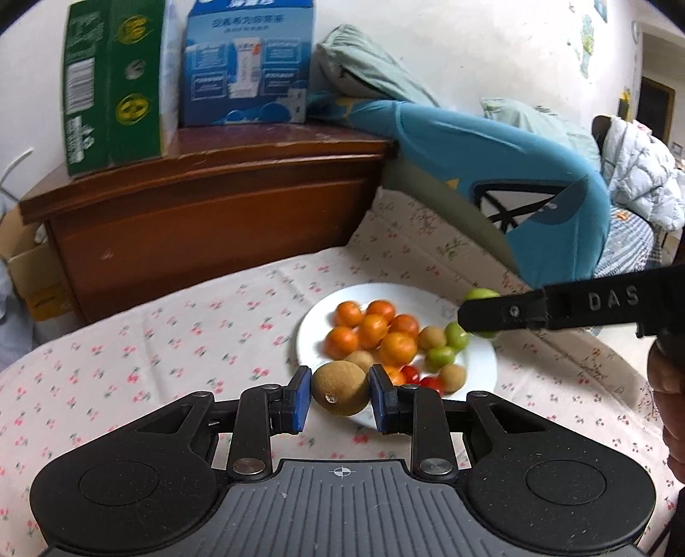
Please verify whether the lens is less than 5 in from the cherry-print cloth located at (171, 343). Return a boolean. false
For this photo, is the spot at pixel (383, 387) or the blue box located at (248, 64) closer to the camera? the spot at pixel (383, 387)
Which is further into the scene, the wooden cabinet located at (206, 206) or the green box located at (116, 82)? the wooden cabinet
depth of the brown round fruit located at (341, 388)
(Unit: inches) 5.5 in
For the spot at pixel (218, 229) and the spot at pixel (304, 387), how much farther from the camera is the first in inches? 9.3 in
Give the depth of the blue garment located at (514, 154) relative to the camera. (Unit: inches) 10.9 in
What's the z-distance of the white plate located at (484, 360) from the camera in inches? 12.2 in
